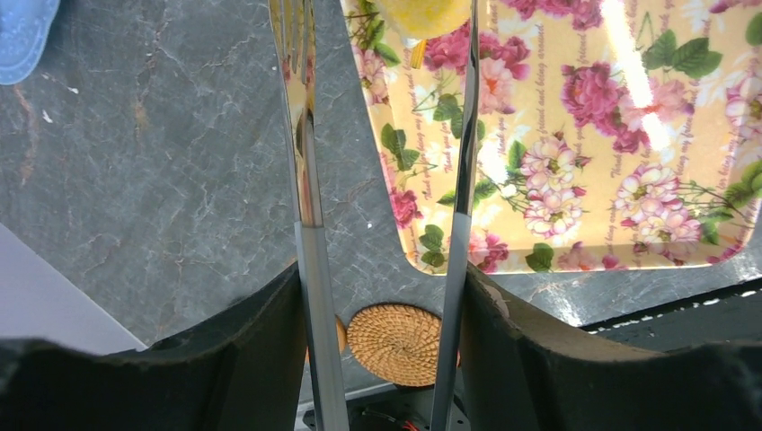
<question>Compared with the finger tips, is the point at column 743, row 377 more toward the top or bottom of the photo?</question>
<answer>Bottom</answer>
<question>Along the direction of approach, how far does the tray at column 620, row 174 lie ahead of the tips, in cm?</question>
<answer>Around 8.9cm</answer>
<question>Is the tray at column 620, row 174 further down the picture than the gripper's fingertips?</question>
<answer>No</answer>
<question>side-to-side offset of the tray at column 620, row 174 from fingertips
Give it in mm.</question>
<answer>Right 146mm</answer>
